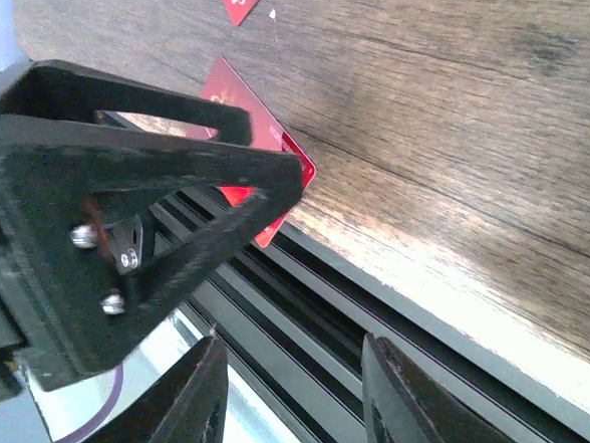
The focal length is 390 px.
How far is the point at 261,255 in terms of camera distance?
202 millimetres

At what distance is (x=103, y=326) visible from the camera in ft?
0.319

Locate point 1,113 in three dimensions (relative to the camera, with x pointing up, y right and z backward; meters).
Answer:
(0.026, -0.071, -0.093)

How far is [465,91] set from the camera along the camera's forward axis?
0.119 m

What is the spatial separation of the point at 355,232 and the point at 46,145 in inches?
4.33

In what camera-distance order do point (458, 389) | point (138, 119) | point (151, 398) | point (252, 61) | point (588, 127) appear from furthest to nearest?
point (138, 119) > point (252, 61) > point (458, 389) > point (588, 127) > point (151, 398)

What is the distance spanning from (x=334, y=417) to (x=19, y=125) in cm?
16.4

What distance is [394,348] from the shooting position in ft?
0.274

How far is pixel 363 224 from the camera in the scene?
152 mm

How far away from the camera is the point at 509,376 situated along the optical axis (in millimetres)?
124

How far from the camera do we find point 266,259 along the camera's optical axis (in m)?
0.200

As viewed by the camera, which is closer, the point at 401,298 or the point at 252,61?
the point at 401,298

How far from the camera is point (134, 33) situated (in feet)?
0.814

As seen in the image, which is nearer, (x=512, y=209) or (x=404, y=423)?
(x=404, y=423)

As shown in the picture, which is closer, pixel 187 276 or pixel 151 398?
pixel 151 398

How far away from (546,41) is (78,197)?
122mm

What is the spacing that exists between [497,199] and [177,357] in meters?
0.230

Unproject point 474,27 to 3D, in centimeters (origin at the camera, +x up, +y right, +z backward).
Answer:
(5.7, 5.2, -11.4)

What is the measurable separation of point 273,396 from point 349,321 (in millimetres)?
68

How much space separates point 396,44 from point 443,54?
17 mm

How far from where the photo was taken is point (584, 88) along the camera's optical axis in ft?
0.325

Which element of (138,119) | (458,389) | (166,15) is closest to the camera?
(458,389)

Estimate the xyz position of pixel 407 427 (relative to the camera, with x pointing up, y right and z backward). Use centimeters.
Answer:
(-3.4, 1.9, -6.5)
